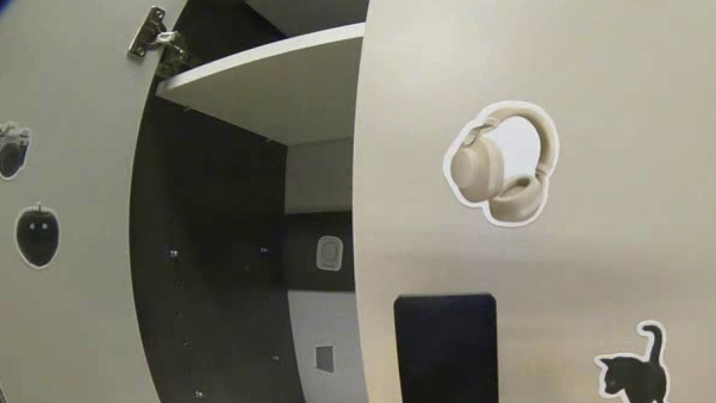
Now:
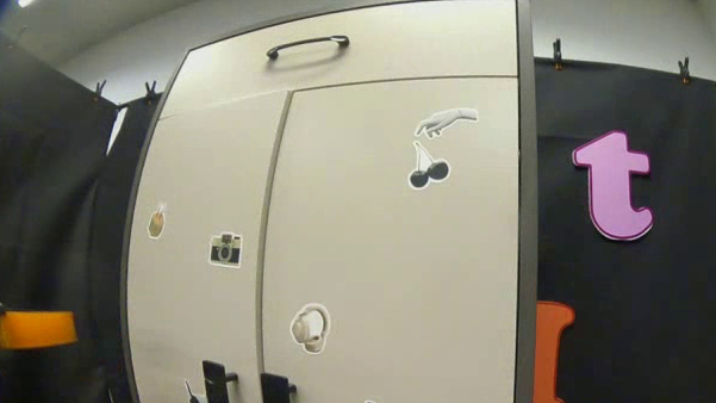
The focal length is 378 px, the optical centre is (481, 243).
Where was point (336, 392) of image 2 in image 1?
[566, 323]
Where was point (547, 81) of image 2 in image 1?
out of view
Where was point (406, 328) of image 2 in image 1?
[706, 162]
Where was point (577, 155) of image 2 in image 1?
hidden
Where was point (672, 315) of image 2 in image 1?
out of view
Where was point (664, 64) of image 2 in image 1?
out of view
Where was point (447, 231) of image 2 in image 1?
out of view
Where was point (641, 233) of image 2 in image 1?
out of view
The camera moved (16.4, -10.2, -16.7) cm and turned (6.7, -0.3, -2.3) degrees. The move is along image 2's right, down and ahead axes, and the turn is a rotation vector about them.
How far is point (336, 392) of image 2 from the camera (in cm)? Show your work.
In image 1: (566, 323)
Lens distortion: too large to triangulate
Depth ≈ 30.3 cm
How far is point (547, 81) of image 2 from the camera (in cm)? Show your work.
In image 1: out of view, so can't triangulate
Depth ≈ 79.0 cm
